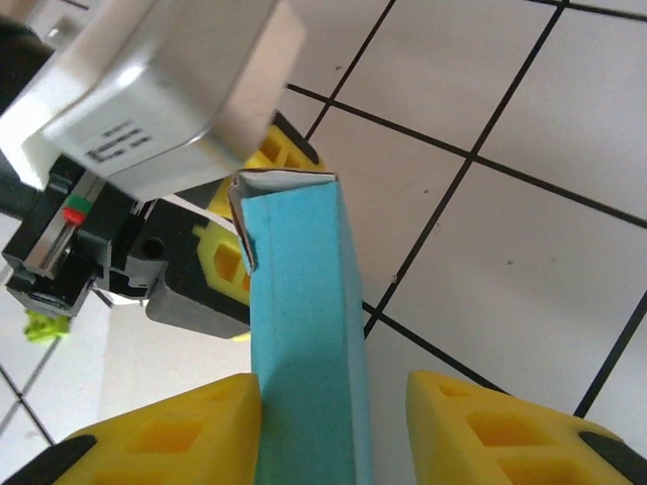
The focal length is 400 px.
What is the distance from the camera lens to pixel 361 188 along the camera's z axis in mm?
237

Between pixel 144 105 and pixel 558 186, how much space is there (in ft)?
0.643

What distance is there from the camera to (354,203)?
0.775ft

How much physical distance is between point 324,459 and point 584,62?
0.762 ft

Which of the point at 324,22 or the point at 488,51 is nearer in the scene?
the point at 488,51

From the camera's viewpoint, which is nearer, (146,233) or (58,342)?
(146,233)

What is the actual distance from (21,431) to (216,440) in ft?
1.058

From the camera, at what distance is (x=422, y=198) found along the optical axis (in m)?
0.222

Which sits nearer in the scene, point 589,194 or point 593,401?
point 593,401

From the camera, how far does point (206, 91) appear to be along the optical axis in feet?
0.224

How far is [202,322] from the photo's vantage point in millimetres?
143

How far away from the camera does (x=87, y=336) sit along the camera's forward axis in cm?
29.0

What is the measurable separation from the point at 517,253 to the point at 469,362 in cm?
5.9

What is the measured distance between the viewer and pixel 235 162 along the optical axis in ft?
0.261

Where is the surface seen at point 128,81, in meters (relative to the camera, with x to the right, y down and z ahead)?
(-0.032, -0.027, 0.065)

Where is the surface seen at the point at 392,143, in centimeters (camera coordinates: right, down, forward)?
(4.1, -6.1, 23.7)

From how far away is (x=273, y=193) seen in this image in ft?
0.339

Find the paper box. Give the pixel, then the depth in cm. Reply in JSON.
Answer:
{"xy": [304, 334], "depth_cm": 9.3}
